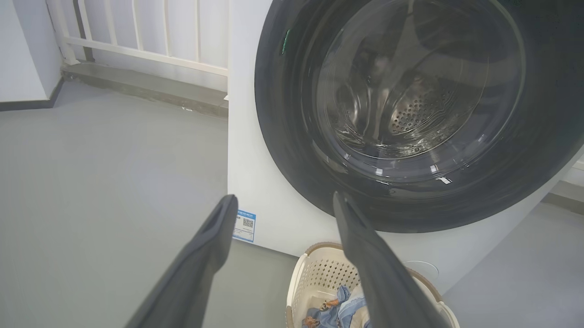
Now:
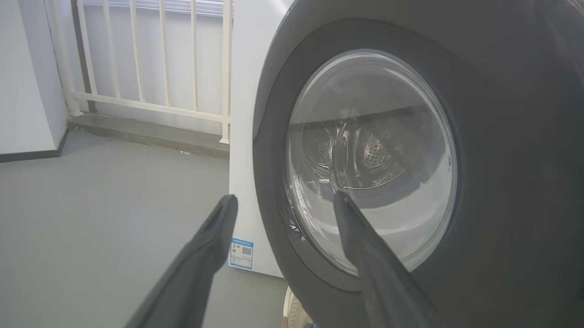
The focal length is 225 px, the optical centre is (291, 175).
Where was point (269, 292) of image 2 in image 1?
[273, 269]
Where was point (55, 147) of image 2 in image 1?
[47, 97]
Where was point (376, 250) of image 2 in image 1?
on the gripper
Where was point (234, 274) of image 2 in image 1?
[235, 247]
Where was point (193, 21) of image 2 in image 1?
out of view
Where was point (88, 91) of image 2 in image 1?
[83, 36]
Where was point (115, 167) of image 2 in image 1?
[111, 122]
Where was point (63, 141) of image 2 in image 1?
[57, 91]
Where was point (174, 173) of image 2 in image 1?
[174, 131]
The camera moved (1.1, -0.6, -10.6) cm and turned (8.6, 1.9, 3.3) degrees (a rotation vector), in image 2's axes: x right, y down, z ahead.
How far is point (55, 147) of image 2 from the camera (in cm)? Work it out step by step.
Match in image 1: (47, 97)
Lens distortion: too large to triangulate
Depth by eye ≈ 118.5 cm
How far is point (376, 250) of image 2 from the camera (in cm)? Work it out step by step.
Match in image 1: it moves with the camera, so can't triangulate
Depth by eye ≈ 7.0 cm
